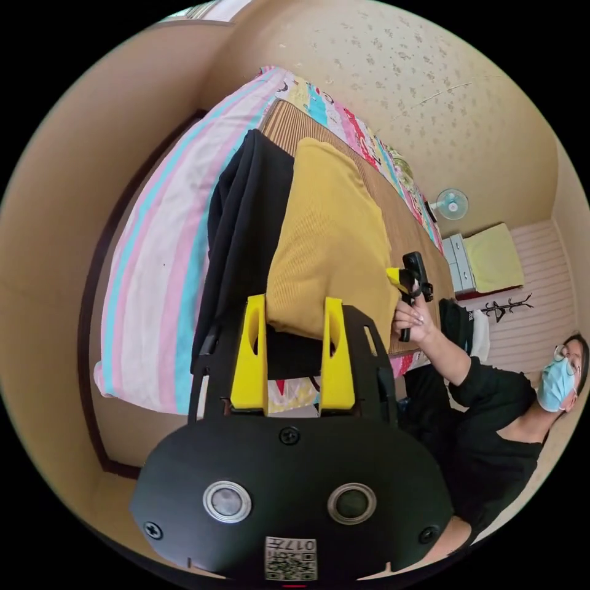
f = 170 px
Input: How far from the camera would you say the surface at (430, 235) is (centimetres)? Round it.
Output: 132 centimetres
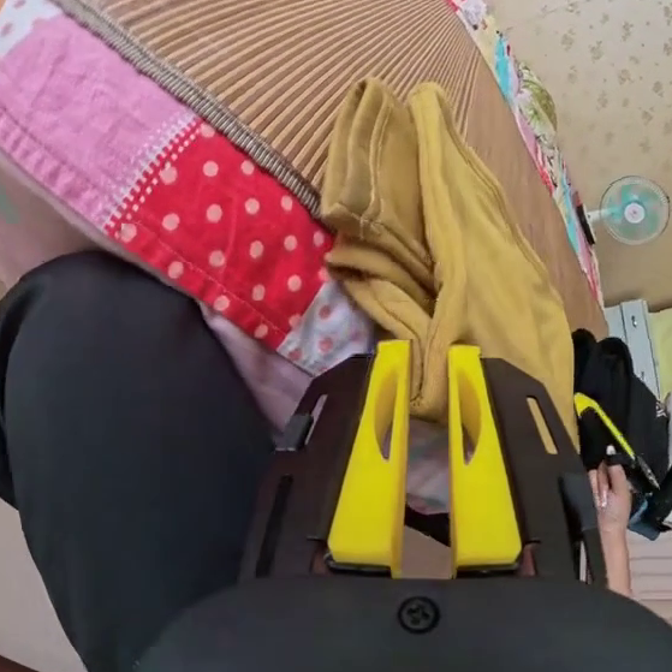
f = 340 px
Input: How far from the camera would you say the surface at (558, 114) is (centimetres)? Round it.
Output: 137 centimetres
